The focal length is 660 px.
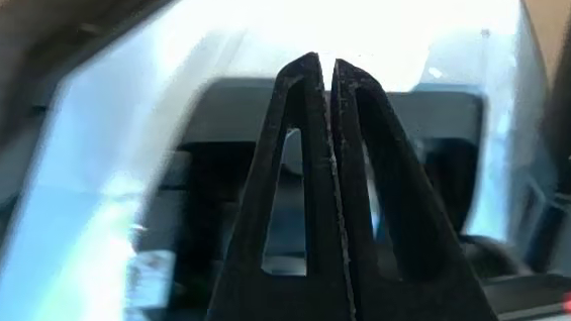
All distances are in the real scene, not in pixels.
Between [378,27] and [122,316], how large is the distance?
34.0cm

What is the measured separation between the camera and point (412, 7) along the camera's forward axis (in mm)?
518

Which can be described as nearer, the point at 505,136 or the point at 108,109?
the point at 108,109

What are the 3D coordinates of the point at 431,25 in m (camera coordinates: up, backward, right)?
(0.111, -0.534, 0.119)

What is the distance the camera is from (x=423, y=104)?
0.57 meters

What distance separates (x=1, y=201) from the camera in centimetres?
48.9

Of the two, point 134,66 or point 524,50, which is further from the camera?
point 524,50

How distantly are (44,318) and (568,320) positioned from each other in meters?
0.38

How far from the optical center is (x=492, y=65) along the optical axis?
0.58 meters

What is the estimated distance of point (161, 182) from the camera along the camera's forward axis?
1.812 feet

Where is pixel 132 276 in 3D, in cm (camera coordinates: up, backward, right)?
(-10.1, -58.7, -13.5)

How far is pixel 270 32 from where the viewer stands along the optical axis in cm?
47.5

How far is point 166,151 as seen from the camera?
0.49 m

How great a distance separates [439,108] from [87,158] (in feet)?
0.98

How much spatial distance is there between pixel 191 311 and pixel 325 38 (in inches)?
12.21

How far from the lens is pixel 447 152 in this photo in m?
0.61

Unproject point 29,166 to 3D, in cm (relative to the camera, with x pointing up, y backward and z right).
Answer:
(-0.4, -47.7, -18.6)

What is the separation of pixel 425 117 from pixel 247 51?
18.5cm

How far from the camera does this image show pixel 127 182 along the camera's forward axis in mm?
492

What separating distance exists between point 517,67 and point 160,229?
351 mm
